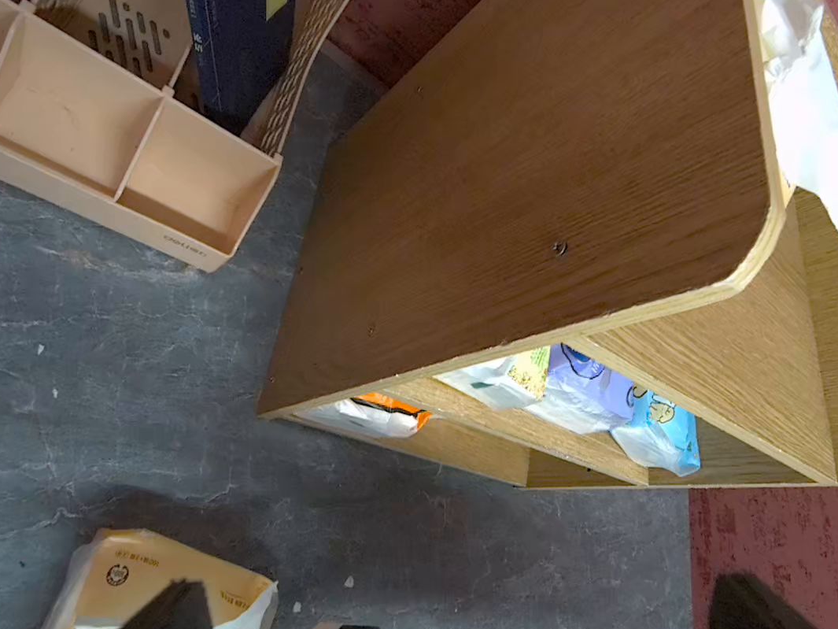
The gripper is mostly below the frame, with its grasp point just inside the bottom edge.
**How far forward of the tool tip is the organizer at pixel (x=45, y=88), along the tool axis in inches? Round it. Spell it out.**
Twelve inches.

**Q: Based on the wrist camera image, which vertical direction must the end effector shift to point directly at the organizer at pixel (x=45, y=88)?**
Up.

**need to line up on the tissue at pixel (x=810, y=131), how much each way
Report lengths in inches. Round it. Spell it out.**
Right seven inches, up one inch.

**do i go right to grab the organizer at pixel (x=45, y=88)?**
No.

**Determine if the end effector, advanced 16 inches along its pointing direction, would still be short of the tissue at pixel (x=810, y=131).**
No.

